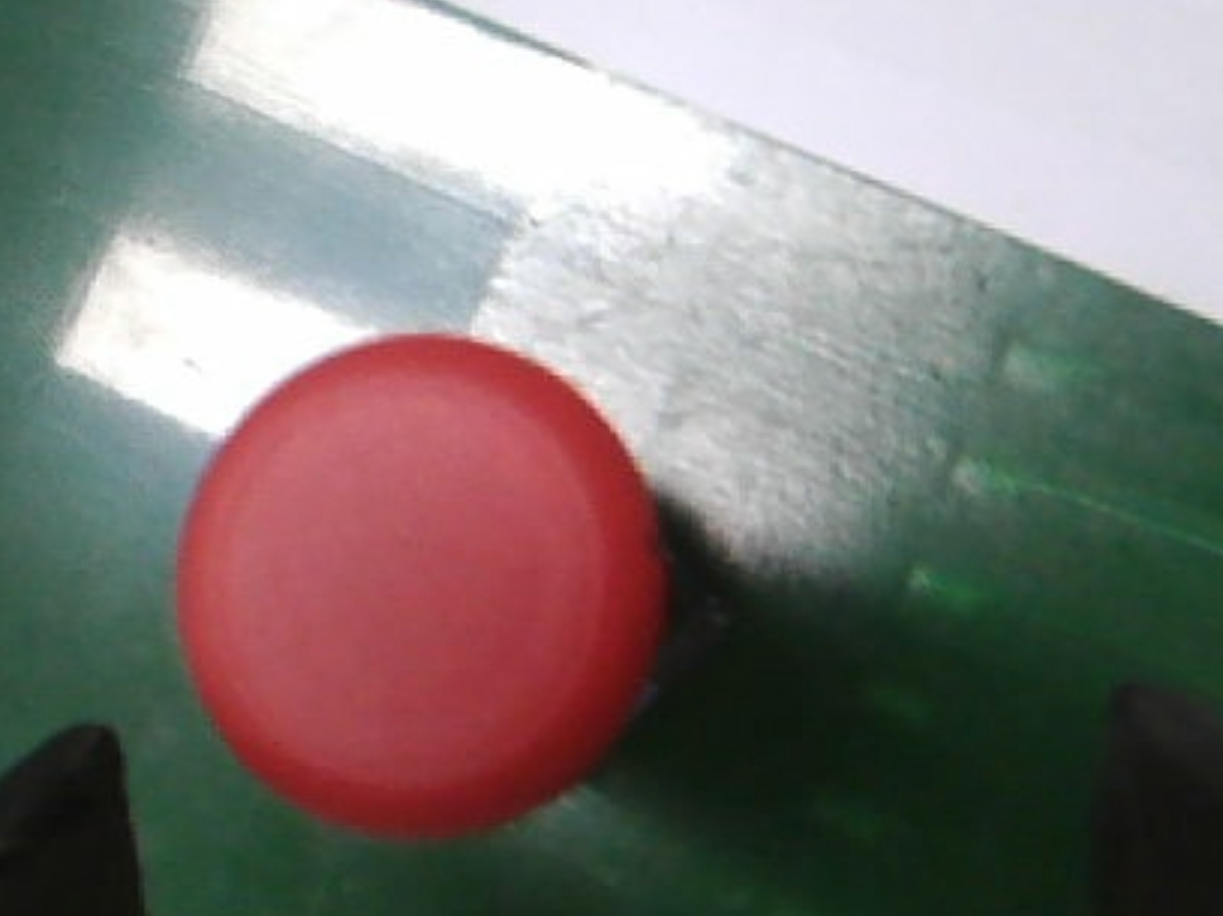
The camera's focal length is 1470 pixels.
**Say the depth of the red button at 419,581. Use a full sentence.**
In camera coordinates, the red button at 419,581 has a depth of 4 in.

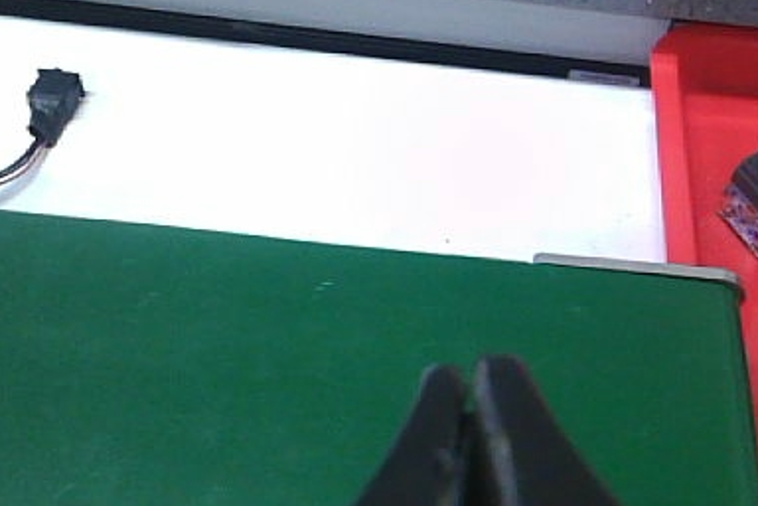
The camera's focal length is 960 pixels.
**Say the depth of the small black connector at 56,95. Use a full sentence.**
In camera coordinates, the small black connector at 56,95 has a depth of 19 in.

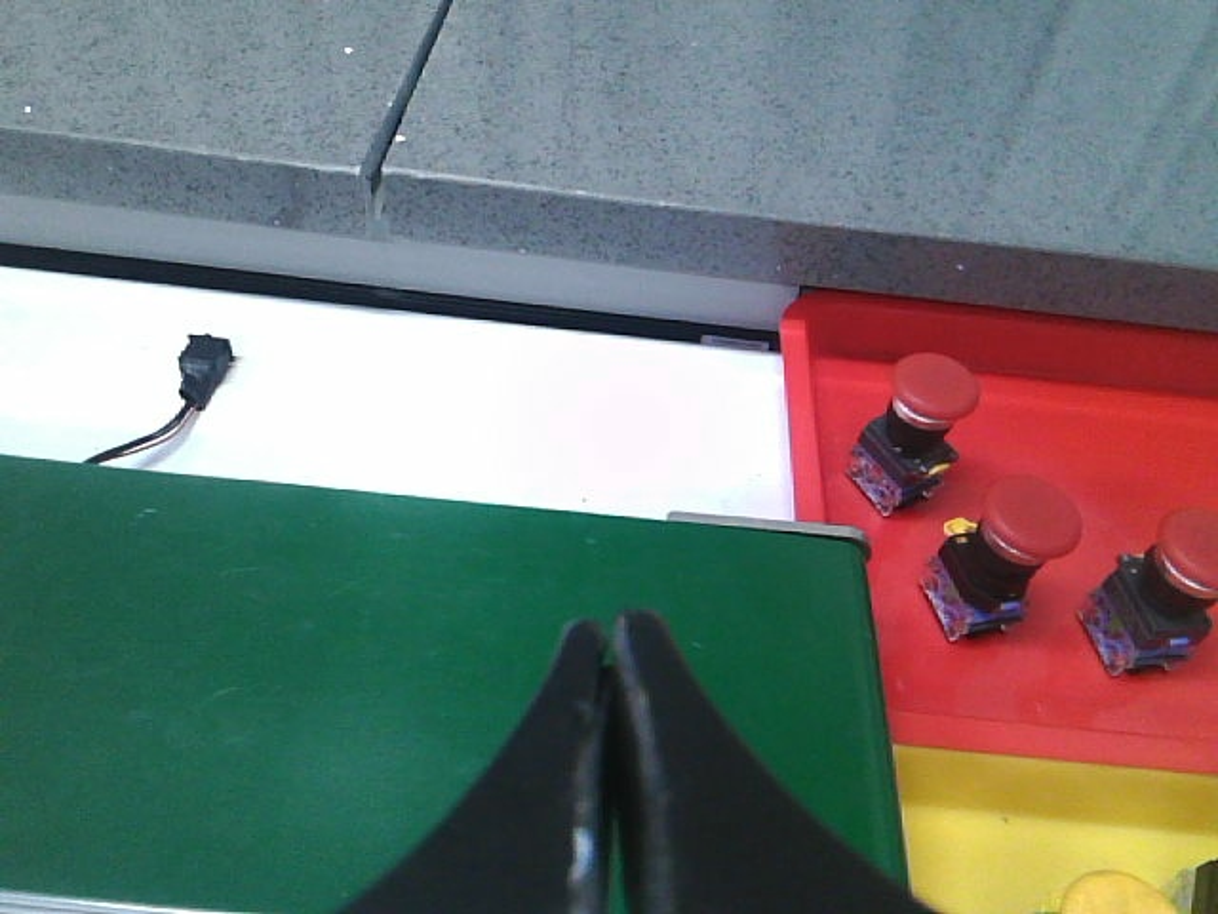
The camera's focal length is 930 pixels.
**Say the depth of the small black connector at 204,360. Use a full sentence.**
In camera coordinates, the small black connector at 204,360 has a depth of 19 in.

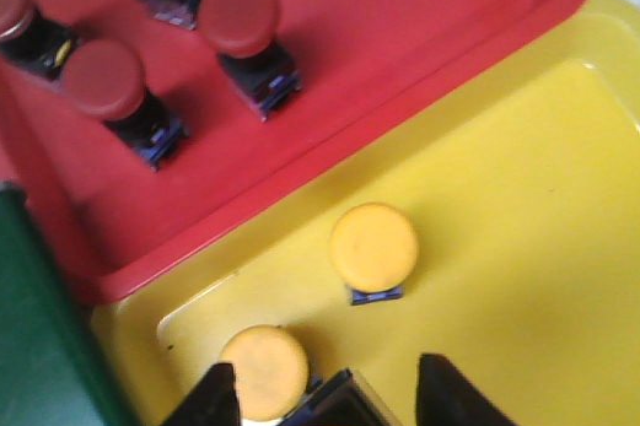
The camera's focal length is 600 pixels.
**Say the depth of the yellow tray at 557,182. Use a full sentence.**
In camera coordinates, the yellow tray at 557,182 has a depth of 13 in.

